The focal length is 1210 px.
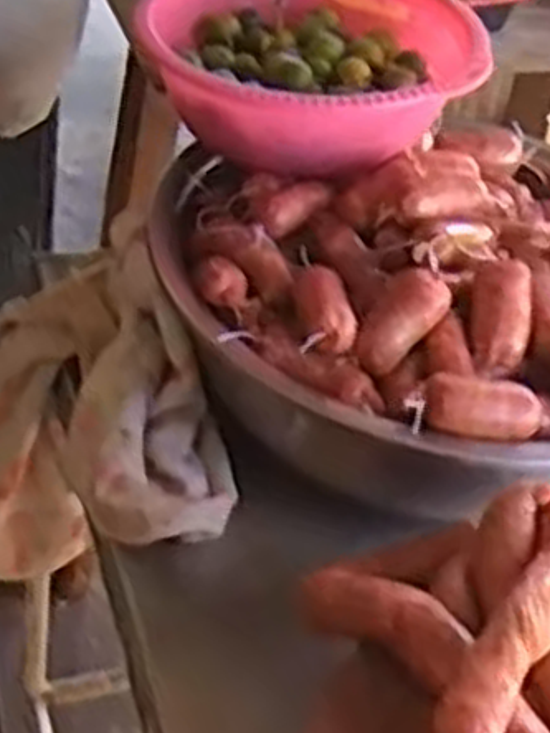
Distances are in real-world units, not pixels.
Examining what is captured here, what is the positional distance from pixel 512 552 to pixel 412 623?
67mm

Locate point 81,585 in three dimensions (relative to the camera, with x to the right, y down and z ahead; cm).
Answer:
(-25.5, 28.3, 161.5)

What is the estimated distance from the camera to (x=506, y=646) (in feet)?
1.78

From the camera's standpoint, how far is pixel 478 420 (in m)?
0.68

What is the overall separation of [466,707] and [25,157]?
109.7cm

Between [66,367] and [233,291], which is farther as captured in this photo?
[66,367]

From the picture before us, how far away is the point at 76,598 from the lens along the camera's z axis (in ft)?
5.32

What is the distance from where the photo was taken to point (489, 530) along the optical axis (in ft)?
2.04

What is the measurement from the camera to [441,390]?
2.217 feet

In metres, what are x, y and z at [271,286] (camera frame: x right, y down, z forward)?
(-0.002, -0.050, 0.747)

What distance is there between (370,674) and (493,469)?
155mm

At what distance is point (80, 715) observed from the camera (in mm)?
1519

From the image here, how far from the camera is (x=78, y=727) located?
4.950ft

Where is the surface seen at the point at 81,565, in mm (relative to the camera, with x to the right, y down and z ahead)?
(-253, 256, 1602)

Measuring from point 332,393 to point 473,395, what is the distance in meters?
0.08

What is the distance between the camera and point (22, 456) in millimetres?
868

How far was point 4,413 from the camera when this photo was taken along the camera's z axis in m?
0.86

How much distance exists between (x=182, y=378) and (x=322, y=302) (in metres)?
0.14

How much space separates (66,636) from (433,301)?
3.501 feet
